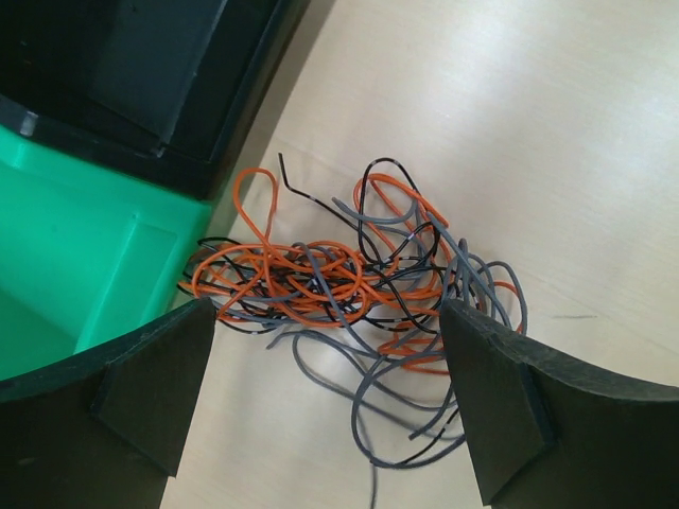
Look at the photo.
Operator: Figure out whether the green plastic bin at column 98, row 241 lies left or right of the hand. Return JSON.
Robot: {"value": "left"}
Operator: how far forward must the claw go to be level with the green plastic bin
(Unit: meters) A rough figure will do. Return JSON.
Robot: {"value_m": 0.06}
